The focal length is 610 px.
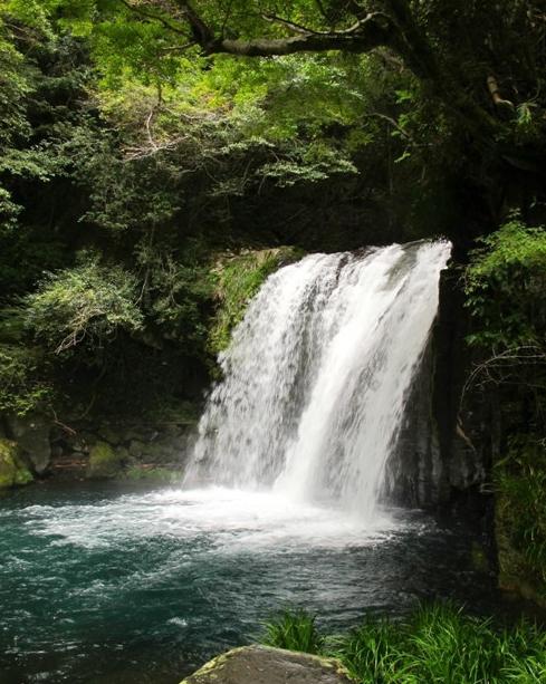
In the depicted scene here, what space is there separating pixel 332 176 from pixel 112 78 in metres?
9.22

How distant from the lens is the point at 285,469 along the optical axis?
36.7 feet

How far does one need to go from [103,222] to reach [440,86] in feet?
31.4

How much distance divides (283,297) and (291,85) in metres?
4.84

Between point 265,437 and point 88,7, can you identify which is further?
point 265,437

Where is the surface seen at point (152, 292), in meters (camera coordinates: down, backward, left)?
(-1.13, -13.96, 2.77)

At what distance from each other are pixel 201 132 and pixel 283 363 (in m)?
6.04

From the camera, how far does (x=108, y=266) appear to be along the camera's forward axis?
14.2 m

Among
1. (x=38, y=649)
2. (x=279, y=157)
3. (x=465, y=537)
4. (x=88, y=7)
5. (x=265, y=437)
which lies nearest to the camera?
(x=38, y=649)

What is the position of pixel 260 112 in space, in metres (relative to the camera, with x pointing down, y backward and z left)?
(-5.09, -13.46, 0.27)

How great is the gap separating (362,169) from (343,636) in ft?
41.3

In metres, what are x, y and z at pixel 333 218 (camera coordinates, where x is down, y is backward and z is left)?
(-3.27, -16.06, -1.59)

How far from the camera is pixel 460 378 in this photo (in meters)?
8.02

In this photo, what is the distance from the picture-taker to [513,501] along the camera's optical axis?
19.6 feet

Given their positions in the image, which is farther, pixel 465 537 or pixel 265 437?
pixel 265 437

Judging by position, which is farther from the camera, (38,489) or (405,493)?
(38,489)

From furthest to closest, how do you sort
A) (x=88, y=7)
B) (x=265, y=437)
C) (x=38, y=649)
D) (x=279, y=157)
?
(x=279, y=157)
(x=265, y=437)
(x=88, y=7)
(x=38, y=649)

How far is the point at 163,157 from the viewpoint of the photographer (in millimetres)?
14242

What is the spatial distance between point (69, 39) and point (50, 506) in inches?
431

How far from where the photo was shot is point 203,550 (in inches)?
308

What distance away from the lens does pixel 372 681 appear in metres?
3.93

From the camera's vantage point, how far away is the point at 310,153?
13805mm

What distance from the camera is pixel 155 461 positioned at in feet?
44.5
